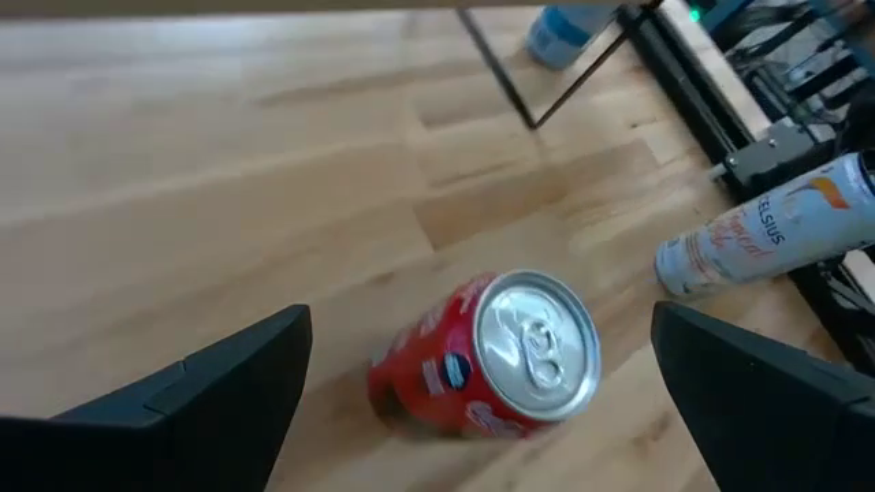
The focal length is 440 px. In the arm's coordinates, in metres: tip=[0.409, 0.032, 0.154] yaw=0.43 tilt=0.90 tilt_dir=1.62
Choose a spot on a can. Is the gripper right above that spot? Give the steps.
Can: at (484, 373)
Spot straight below the gripper: (332, 404)
Error right in the image: about 0.024 m
Error up in the image: about -0.003 m
Image right, in the arm's axes = (cos(yaw), sin(yaw)) = (cos(0.43), sin(0.43)) = (0.909, 0.417)
Image up, in the arm's axes = (-sin(yaw), cos(yaw)) = (-0.417, 0.909)
Move = error right * image right + error up * image up = 0.024 * (0.909, 0.417) + (-0.003) * (-0.417, 0.909) = (0.023, 0.007) m
Target = tip + move = (0.409, 0.032) + (0.023, 0.007) = (0.432, 0.039) m
Distance to move = sqrt(0.023^2 + 0.007^2) = 0.024 m
Lined up (within 0.02 m)? 0.024 >= 0.02, so no
